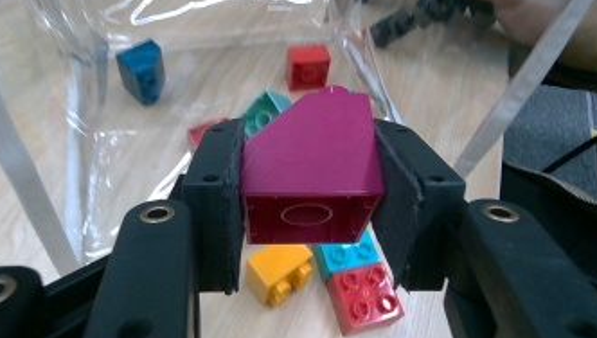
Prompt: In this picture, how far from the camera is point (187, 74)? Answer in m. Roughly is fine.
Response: 0.33

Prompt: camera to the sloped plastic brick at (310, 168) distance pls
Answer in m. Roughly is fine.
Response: 0.10

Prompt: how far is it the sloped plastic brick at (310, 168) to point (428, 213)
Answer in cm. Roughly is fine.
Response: 3

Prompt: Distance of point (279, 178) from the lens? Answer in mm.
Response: 103

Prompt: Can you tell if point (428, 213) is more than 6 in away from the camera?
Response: No.

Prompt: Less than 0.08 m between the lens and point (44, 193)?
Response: No.

